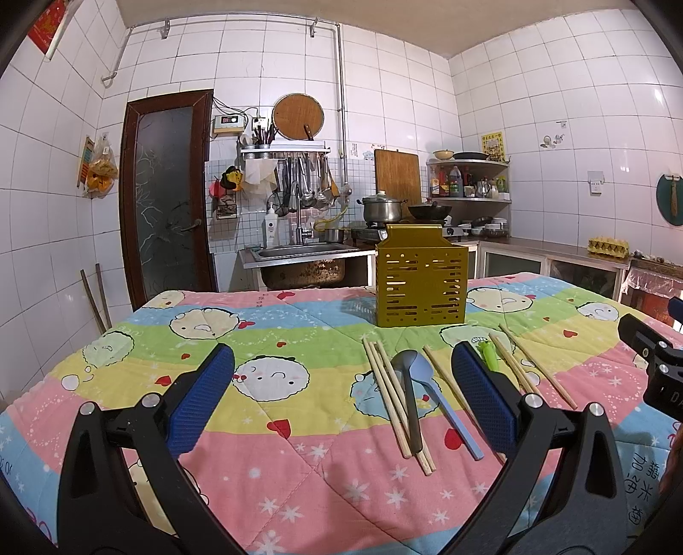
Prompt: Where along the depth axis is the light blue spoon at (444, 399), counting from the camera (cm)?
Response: ~22.8 cm

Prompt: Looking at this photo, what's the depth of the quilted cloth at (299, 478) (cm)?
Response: ~15.0 cm

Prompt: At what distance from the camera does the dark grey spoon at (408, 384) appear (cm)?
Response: ~25.7 cm

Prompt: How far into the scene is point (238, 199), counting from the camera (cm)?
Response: ~155.1 cm

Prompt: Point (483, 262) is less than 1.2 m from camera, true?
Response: no

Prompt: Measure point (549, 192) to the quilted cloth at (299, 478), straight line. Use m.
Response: ~2.294 m

